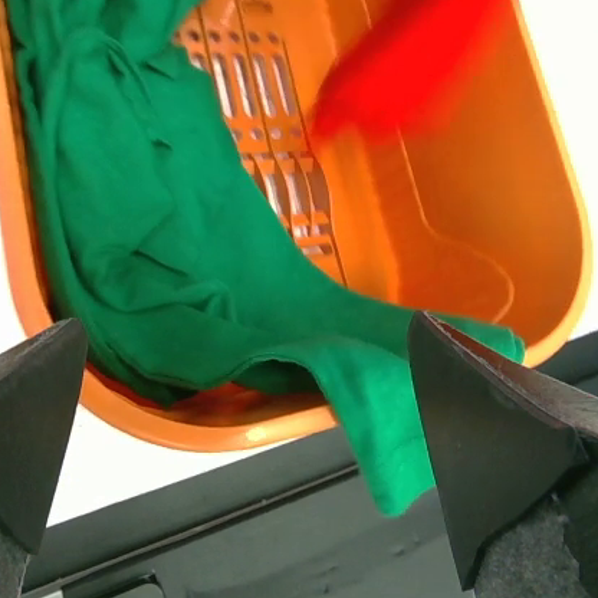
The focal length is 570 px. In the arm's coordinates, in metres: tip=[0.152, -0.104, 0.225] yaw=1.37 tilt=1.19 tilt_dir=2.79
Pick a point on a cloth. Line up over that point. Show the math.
Cloth: pixel (187, 282)
Where the gripper would land: (151, 373)
Error right in the picture ≈ 0.029 m
Error up in the picture ≈ 0.059 m
Picture right, in the arm's axes = (cos(yaw), sin(yaw)) = (cos(1.37), sin(1.37)) = (0.199, 0.980)
Picture up, in the arm's axes = (-sin(yaw), cos(yaw)) = (-0.980, 0.199)
Move = error right · picture right + error up · picture up = 0.029 · (0.199, 0.980) + 0.059 · (-0.980, 0.199) = (-0.052, 0.040) m
Goal = tip + move = (0.152, -0.104) + (-0.052, 0.040) = (0.100, -0.064) m
Distance to move = √((-0.052)² + 0.040²) = 0.066 m
Lined up already (within 0.02 m)? 0.066 ≥ 0.02, so no
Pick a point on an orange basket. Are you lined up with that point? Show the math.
Orange basket: pixel (459, 220)
Where the gripper would land: (151, 373)
Error right in the picture ≈ 0.188 m
Error up in the picture ≈ 0.099 m
Picture right, in the arm's axes = (cos(yaw), sin(yaw)) = (cos(1.37), sin(1.37)) = (0.199, 0.980)
Picture up, in the arm's axes = (-sin(yaw), cos(yaw)) = (-0.980, 0.199)
Move = error right · picture right + error up · picture up = 0.188 · (0.199, 0.980) + 0.099 · (-0.980, 0.199) = (-0.060, 0.204) m
Goal = tip + move = (0.152, -0.104) + (-0.060, 0.204) = (0.092, 0.100) m
Distance to move = √((-0.060)² + 0.204²) = 0.213 m
Lined up (within 0.02 m)? 0.213 ≥ 0.02, so no
